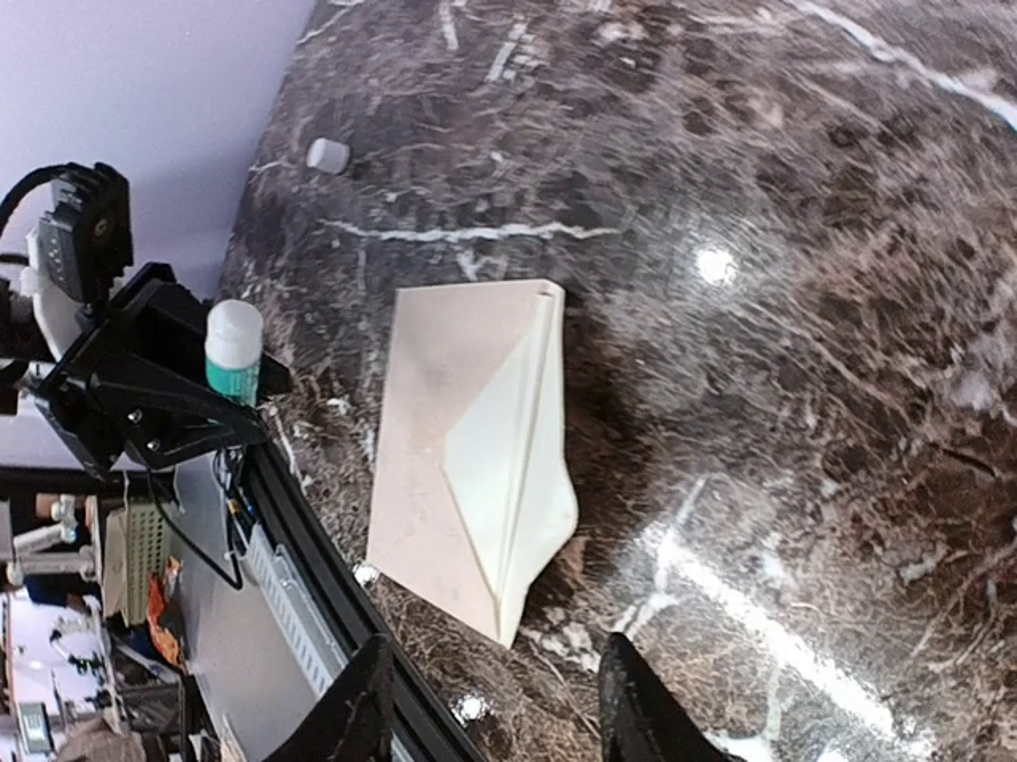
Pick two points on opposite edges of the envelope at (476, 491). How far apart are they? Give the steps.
Actual size ≈ 15.9 cm
Endpoints: (462, 619), (499, 283)
Apparent size = √((499 - 462)² + (619 - 283)²) = 338 px
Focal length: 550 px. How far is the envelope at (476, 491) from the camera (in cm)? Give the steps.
Distance = focal length × actual size / apparent size = 550 × 15.9 / 338 = 25.9 cm
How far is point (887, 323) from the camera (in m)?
0.13
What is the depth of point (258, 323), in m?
0.19
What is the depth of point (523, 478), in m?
0.22
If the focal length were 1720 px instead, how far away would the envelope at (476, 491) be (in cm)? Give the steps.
Distance = focal length × actual size / apparent size = 1720 × 15.9 / 338 = 80.9 cm
